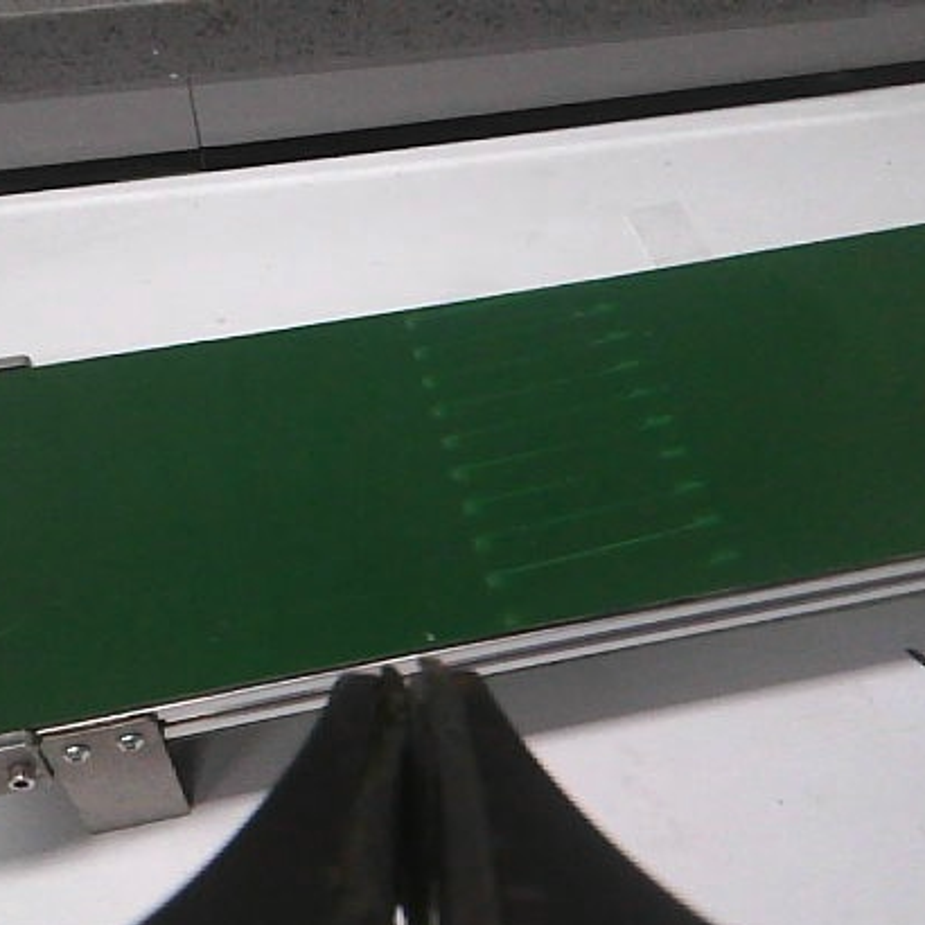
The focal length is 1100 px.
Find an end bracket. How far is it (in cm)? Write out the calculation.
Pixel: (113, 770)
Opposite edges: (61, 785), (172, 765)
Size in the image = √((172 - 61)² + (785 - 765)²) = 113 px
Actual size ≈ 3.3 cm
Depth = focal length × actual size / size in the image = 1100 × 3.3 / 113 = 32.1 cm
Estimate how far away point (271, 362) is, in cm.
40.7
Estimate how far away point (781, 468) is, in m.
0.372
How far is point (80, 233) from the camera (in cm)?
55.9
